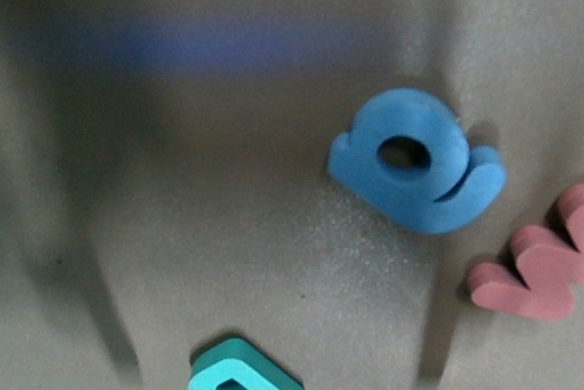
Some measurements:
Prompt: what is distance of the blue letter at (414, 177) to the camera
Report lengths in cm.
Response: 10.3

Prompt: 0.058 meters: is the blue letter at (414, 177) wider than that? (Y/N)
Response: N

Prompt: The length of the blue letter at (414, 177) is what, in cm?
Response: 3.3

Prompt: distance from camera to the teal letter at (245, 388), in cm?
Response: 15.1

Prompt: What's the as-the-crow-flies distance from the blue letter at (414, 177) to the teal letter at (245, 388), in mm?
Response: 84

